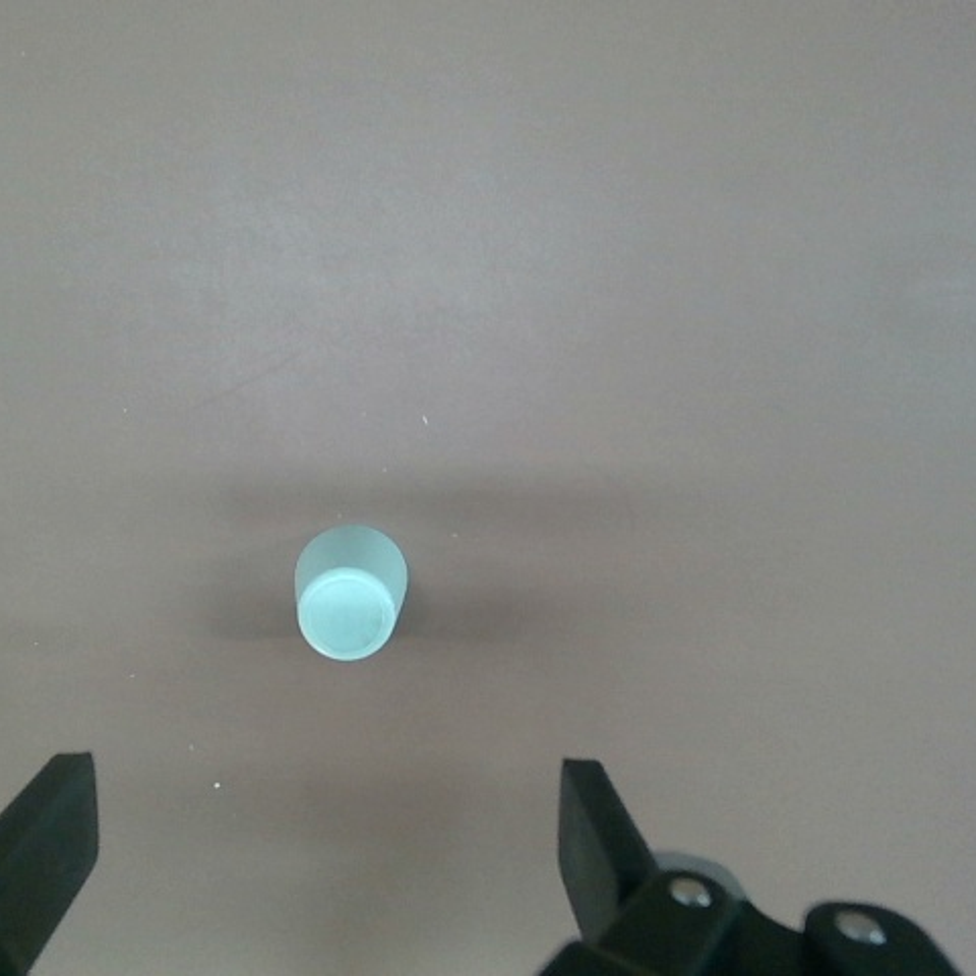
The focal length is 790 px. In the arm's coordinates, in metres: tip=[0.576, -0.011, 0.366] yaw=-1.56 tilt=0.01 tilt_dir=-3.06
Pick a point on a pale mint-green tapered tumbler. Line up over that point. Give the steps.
Pale mint-green tapered tumbler: at (352, 578)
Spot straight below the gripper: (365, 509)
Gap right in the image ~ -0.005 m
Gap up in the image ~ -0.027 m
Image right, in the arm's axes = (cos(yaw), sin(yaw)) = (cos(-1.56), sin(-1.56)) = (0.011, -1.000)
Image up, in the arm's axes = (-sin(yaw), cos(yaw)) = (1.000, 0.011)
Move = gap right * image right + gap up * image up = -0.005 * (0.011, -1.000) + (-0.027) * (1.000, 0.011) = (-0.027, 0.005) m
Target = tip + move = (0.576, -0.011) + (-0.027, 0.005) = (0.549, -0.006) m
Distance to move = sqrt((-0.027)**2 + 0.005**2) = 0.027 m
Lined up to begin with (within 0.02 m)? 0.027 >= 0.02, so no
